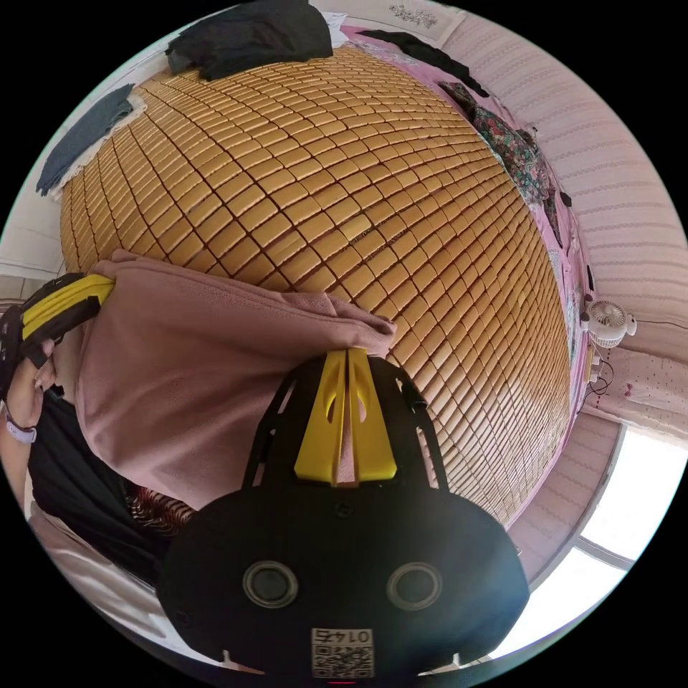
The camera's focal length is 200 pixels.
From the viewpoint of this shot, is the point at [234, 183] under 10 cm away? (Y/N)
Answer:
N
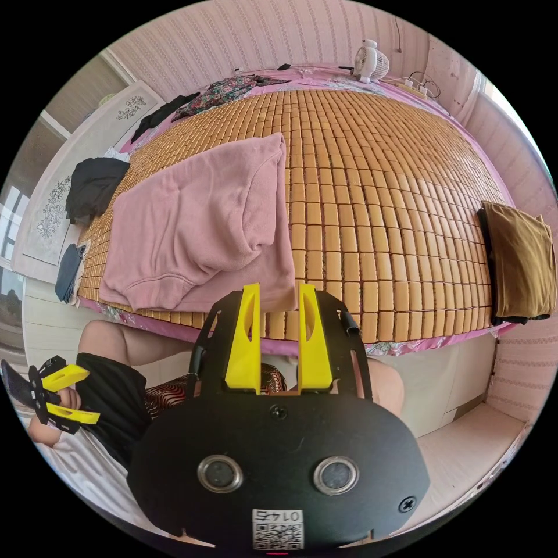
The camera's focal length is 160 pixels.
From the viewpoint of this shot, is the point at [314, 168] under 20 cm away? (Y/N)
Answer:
N
